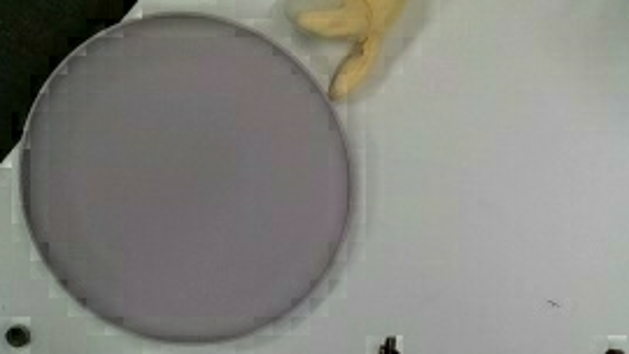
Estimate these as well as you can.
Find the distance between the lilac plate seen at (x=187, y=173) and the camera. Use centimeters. approximately 47.4 centimeters
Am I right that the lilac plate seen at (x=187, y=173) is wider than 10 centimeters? yes
